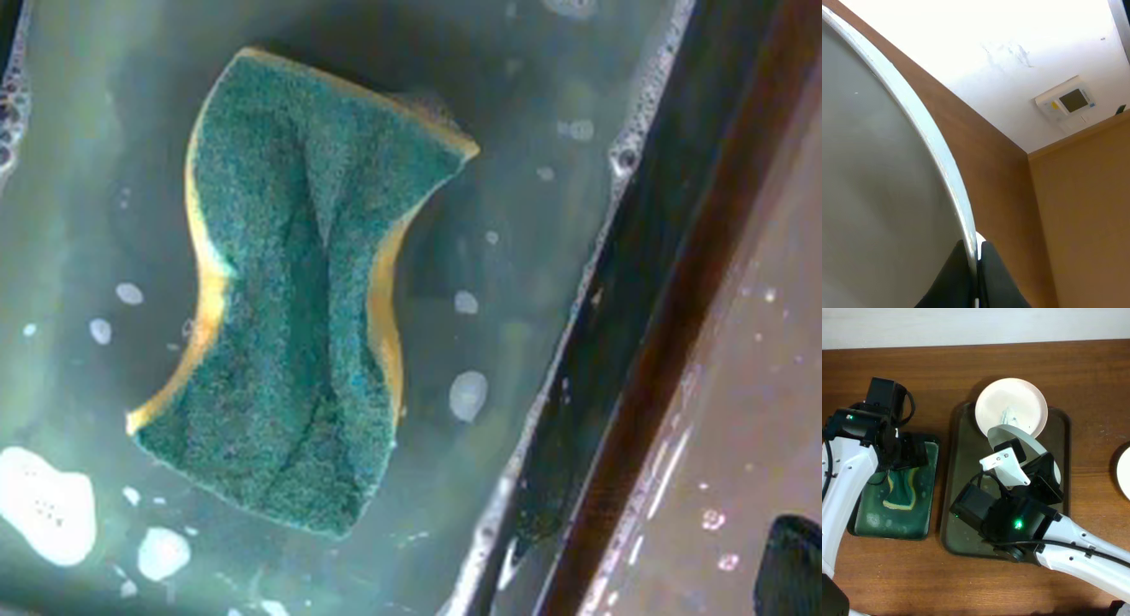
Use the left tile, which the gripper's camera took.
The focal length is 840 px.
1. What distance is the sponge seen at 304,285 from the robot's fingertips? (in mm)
About 123 millimetres straight-line.
